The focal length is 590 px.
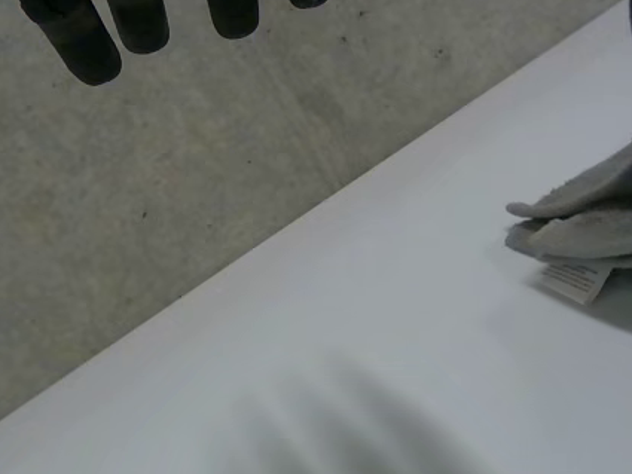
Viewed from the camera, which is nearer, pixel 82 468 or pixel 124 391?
pixel 82 468

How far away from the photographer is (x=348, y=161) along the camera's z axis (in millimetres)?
717

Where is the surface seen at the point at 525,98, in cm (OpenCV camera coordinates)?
(23.6, -15.6, 64.8)

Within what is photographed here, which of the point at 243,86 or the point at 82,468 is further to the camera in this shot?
the point at 243,86

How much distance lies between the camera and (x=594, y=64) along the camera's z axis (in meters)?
0.623

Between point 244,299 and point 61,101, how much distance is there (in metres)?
0.279

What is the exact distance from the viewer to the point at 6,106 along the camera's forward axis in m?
0.581

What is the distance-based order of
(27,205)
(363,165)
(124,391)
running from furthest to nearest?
(363,165) → (27,205) → (124,391)

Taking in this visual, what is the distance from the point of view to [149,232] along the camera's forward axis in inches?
25.37

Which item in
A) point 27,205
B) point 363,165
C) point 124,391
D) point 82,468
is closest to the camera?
point 82,468

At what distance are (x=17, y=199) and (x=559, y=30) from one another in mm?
726

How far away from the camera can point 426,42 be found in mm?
736

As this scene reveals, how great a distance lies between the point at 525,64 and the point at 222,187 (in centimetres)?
45.1

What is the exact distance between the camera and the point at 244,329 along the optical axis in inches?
19.61

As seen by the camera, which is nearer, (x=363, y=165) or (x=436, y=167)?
(x=436, y=167)

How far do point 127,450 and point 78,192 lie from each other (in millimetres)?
306

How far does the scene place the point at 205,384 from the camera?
0.440 meters

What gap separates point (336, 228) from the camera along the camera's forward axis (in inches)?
23.72

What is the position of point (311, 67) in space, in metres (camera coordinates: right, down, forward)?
(-0.005, -0.201, 0.687)

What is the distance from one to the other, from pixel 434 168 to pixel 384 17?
0.232m

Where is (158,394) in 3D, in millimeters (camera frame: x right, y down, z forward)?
(-125, 125, 467)

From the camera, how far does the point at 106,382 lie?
0.551 metres

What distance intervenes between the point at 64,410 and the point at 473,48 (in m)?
0.640
